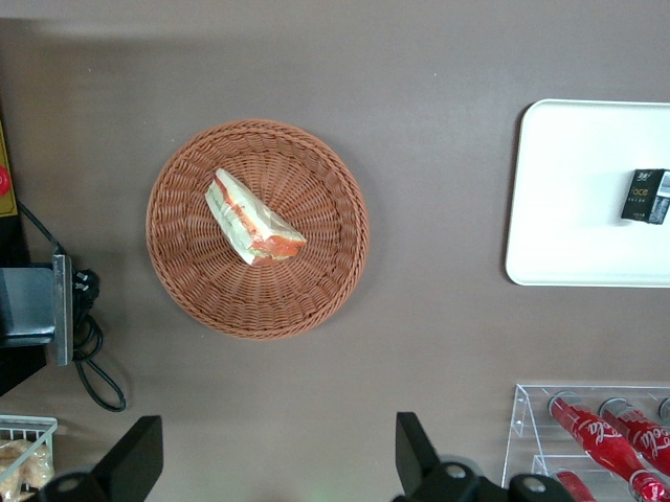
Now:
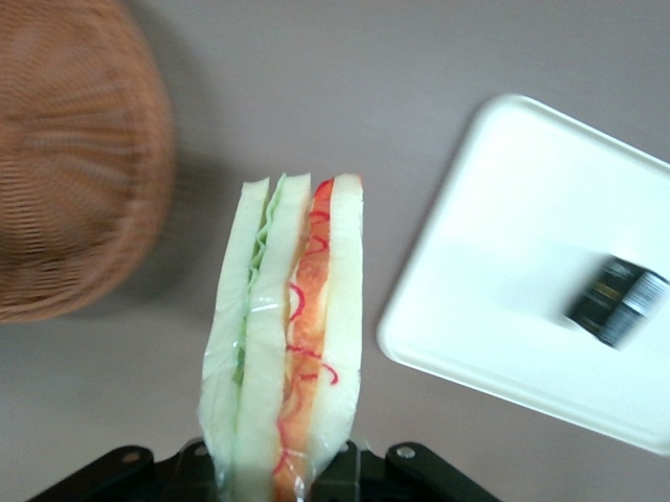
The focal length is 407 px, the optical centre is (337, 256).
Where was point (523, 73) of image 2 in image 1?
[539, 86]
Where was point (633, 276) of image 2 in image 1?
[655, 176]
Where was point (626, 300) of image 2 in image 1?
[659, 193]
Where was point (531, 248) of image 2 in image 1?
[583, 184]
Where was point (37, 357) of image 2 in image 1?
[304, 358]
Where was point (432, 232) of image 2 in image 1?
[518, 197]
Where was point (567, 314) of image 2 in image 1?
[622, 216]
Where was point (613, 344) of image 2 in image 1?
[661, 222]
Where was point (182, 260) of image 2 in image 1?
[375, 268]
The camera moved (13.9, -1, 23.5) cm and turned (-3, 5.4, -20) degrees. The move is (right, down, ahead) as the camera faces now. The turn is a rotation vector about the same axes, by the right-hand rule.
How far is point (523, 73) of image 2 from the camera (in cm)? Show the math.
In image 1: (539, 86)
Lens distortion: small
With the camera's turn undone = (539, 86) rotated by (3, -5.4, 20) degrees = (544, 141)
Parallax in y = 141 - 73 = 68 px
Pixels from centre = 141 - 256 = -115 px
Depth = (focal length * move down - pixels from centre * move ahead) / parallax = (407 * (-1) - (-115) * 23.5) / 68 = (-407 - (-2702.5)) / 68 = 2295.5 / 68 = 33.8 cm
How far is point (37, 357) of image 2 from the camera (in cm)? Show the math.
In image 1: (304, 358)
Lens distortion: small
With the camera's turn undone = (304, 358) rotated by (3, -5.4, 20) degrees = (237, 313)
Parallax in x = 237 - 37 = 200 px
Pixels from centre = 237 - 337 = -100 px
Depth = (focal length * move right - pixels from centre * move ahead) / parallax = (407 * 13.9 - (-100) * 23.5) / 200 = (5657.3 - (-2350)) / 200 = 8007.3 / 200 = 40.0 cm
